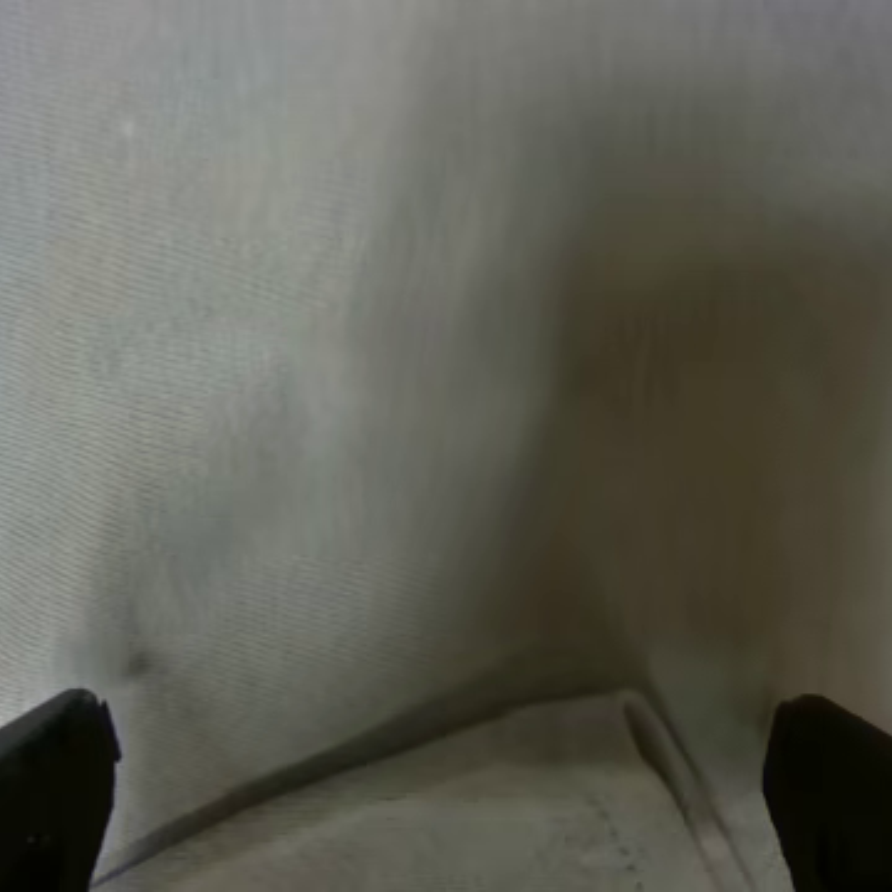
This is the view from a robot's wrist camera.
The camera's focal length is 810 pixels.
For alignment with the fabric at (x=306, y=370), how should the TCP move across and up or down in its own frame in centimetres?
2 to the left; 4 up
